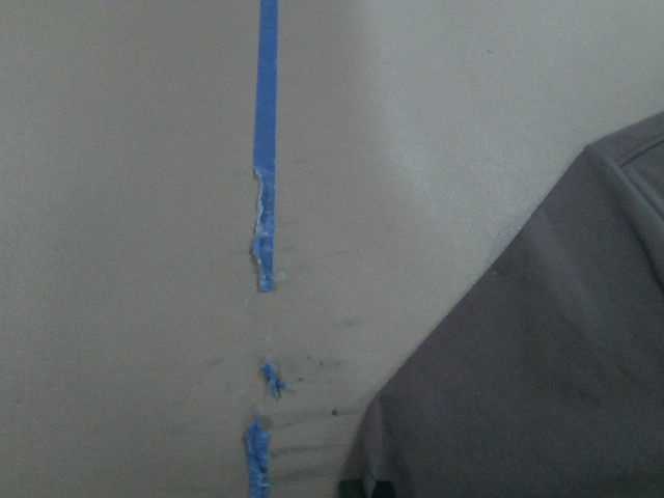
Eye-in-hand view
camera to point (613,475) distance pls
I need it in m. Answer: 0.168 metres
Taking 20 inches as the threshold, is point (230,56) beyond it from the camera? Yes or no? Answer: no
